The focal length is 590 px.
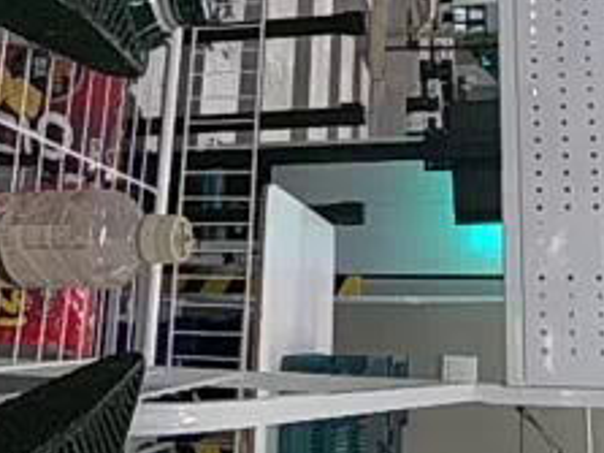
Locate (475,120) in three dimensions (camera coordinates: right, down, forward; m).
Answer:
(0.458, -0.279, 1.505)

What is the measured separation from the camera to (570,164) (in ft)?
1.598

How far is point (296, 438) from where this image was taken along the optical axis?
1226mm

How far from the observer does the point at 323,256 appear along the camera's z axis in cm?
168.2

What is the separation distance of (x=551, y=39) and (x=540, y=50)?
0.050 ft

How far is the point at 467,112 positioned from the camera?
5.041 feet

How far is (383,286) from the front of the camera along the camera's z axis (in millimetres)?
2188

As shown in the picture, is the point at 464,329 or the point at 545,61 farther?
the point at 464,329

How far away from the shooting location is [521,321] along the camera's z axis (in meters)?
0.474

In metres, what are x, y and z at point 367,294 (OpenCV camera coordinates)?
(0.247, 0.252, 2.193)

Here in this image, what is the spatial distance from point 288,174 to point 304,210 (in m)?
1.030

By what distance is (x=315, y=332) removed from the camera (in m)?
1.606

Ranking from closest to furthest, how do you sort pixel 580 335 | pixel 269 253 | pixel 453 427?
pixel 580 335 → pixel 269 253 → pixel 453 427

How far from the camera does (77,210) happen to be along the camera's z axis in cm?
33.8

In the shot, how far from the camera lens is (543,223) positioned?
486 mm

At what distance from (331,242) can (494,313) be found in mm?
713

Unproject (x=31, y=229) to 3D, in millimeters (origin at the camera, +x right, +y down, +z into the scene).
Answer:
(-146, 1, 339)

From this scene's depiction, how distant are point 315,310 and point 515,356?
1151mm

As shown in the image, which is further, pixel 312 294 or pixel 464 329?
pixel 464 329

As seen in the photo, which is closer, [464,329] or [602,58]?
[602,58]

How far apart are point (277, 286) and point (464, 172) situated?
566mm

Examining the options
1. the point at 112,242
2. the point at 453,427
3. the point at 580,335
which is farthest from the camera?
the point at 453,427

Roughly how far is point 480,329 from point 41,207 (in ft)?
6.266
